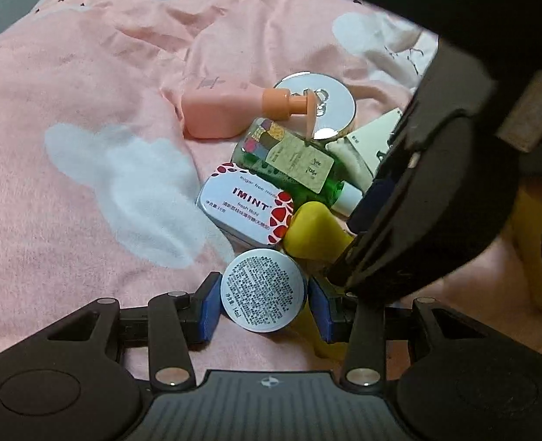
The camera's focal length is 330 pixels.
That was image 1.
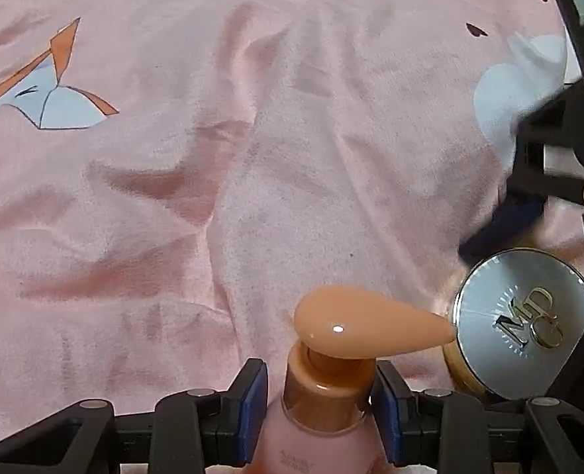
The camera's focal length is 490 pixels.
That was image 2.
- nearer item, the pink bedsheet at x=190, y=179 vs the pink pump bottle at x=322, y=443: pink pump bottle
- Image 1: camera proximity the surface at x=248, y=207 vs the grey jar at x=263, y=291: grey jar at x=263, y=291
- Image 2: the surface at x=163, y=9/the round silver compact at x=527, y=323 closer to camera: round silver compact at x=527, y=323
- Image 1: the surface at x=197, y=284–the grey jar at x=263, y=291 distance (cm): 2.9
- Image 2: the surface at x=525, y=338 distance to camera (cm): 18.9
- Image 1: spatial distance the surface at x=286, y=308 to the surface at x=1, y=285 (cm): 11.3
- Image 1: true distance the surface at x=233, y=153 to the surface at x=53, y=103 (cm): 13.4
